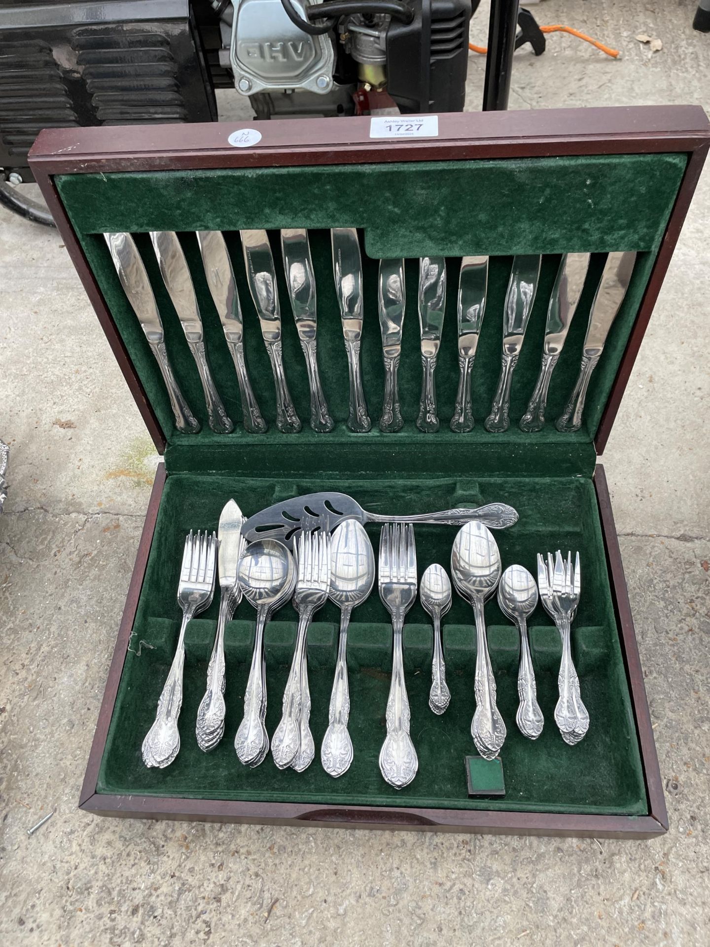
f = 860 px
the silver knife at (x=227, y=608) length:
19 centimetres
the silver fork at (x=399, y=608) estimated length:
20 centimetres
